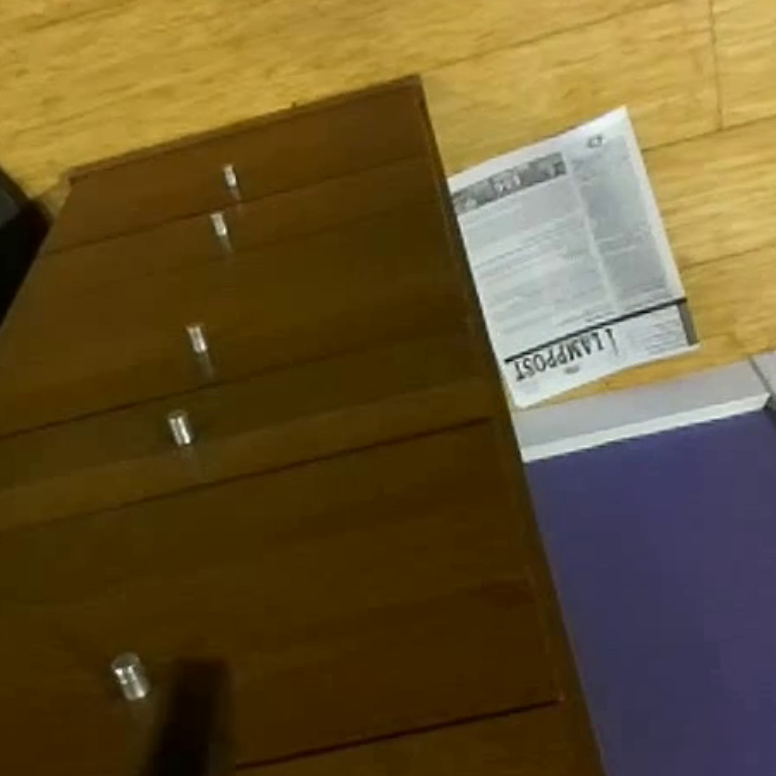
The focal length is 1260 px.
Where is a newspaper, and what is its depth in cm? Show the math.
Position in the image: (566, 243)
Opposite edges: (533, 144), (606, 376)
Size in pixels = sqrt((606 - 533)^2 + (376 - 144)^2) = 243 px
Real size: about 26.0 cm
Depth = focal length * real size / size in pixels = 1260 * 26.0 / 243 = 134.8 cm
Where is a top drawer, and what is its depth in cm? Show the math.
Position in the image: (338, 136)
Opposite edges: (60, 212), (424, 115)
Size in pixels = sqrt((424 - 60)^2 + (212 - 115)^2) = 377 px
Real size: about 33.1 cm
Depth = focal length * real size / size in pixels = 1260 * 33.1 / 377 = 110.6 cm
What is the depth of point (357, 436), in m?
0.664
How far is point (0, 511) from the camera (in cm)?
68.9
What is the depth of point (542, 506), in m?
1.287
